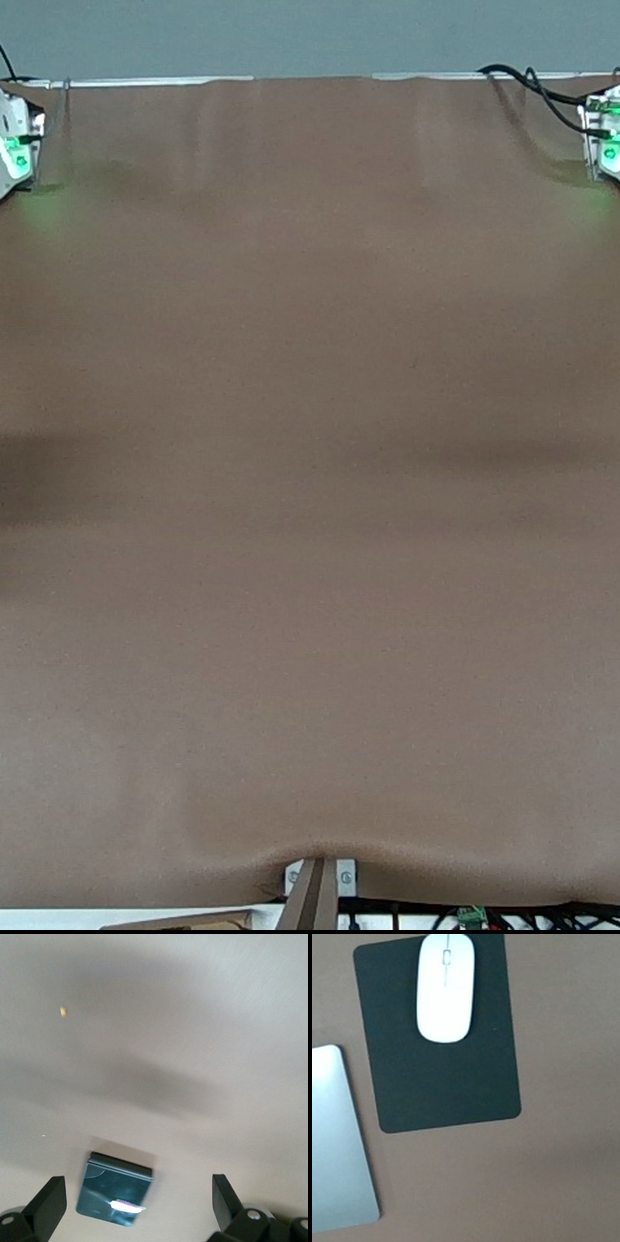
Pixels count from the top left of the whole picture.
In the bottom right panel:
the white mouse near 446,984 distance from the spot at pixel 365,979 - 3.6 in.
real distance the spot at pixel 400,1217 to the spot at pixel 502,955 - 12.6 in.
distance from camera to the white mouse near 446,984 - 21.7 in.
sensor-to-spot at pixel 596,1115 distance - 23.2 in.
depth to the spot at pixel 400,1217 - 23.6 in.
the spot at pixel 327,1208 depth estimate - 23.1 in.
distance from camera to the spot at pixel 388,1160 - 23.3 in.
